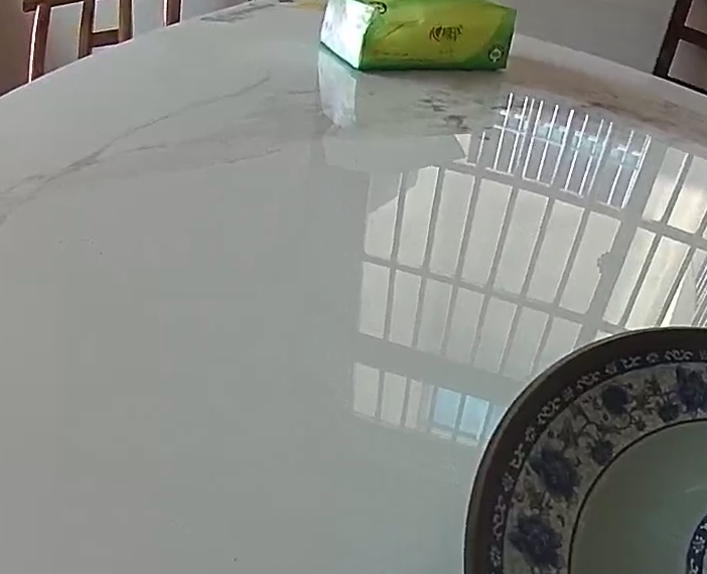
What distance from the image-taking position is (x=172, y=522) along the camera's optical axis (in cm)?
15.1

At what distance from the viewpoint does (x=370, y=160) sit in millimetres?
329

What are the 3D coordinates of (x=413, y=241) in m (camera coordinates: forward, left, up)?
(0.263, -0.025, 0.020)

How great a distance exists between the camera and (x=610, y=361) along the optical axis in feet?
0.54

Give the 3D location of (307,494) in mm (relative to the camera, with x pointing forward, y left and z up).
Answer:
(159, 13, -55)

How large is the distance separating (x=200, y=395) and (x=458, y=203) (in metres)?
0.16

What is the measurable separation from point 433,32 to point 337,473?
1.304 feet

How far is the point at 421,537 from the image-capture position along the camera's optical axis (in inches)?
5.87

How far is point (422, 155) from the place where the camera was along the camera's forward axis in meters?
0.34

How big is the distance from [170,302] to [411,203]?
0.402ft

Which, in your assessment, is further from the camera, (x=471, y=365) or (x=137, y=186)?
(x=137, y=186)

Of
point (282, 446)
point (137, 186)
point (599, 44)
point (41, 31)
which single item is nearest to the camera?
point (282, 446)

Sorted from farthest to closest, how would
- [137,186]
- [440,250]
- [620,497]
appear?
[137,186]
[440,250]
[620,497]

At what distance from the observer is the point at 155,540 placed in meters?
0.15

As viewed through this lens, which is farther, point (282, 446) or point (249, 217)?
point (249, 217)

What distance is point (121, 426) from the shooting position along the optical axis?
0.581ft

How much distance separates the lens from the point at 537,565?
123 mm

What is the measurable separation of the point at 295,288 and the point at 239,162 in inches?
4.66

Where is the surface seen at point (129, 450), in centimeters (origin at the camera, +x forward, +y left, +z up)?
(17.0, 6.7, -4.4)

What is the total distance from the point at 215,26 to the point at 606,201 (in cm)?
46.1

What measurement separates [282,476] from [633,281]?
6.98 inches

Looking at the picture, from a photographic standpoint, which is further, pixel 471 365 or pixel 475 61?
pixel 475 61

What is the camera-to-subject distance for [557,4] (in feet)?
3.52
